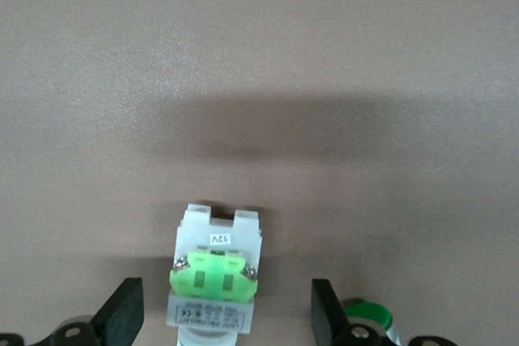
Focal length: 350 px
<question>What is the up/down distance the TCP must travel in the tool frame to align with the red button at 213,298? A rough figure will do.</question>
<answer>up: 1cm</answer>
